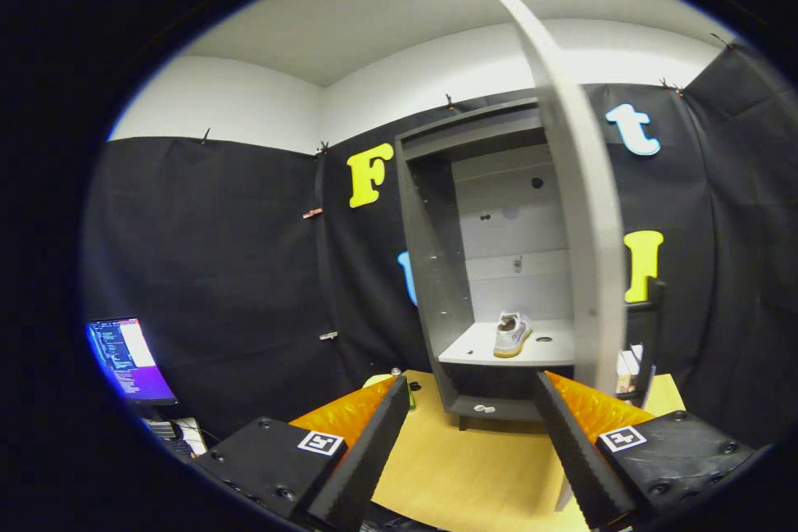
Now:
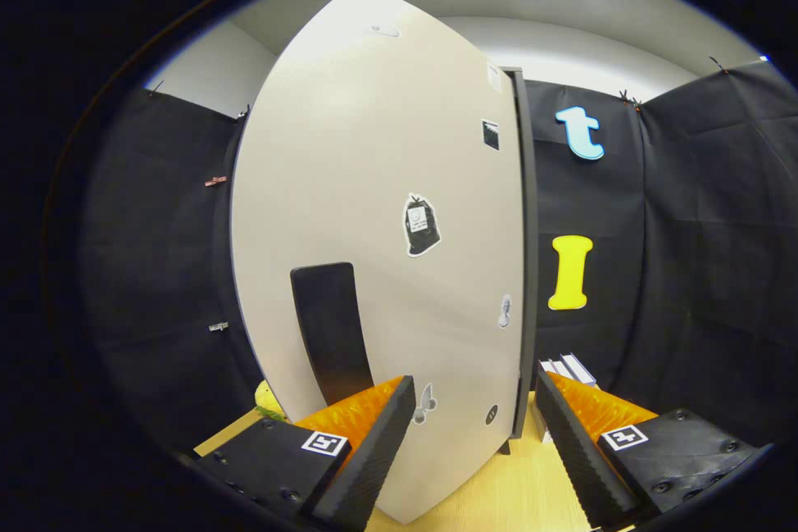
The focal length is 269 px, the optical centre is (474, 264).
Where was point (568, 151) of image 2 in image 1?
[625, 150]
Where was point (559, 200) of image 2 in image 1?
[628, 198]
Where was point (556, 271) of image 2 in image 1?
[630, 267]
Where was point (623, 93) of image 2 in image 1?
[662, 81]
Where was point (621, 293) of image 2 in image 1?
[697, 283]
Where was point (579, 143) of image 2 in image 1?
[634, 141]
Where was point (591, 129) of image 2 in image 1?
[643, 124]
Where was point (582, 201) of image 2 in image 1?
[649, 197]
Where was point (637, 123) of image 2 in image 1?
[685, 109]
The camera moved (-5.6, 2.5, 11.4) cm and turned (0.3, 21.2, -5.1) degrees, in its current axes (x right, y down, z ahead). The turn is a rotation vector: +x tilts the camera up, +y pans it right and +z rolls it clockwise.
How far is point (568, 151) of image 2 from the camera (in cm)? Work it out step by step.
Same point in image 1: (625, 150)
Lens distortion: too large to triangulate
Estimated depth ≈ 87.4 cm
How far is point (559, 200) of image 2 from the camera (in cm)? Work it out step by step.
Same point in image 1: (628, 198)
Lens distortion: too large to triangulate
Estimated depth ≈ 89.3 cm
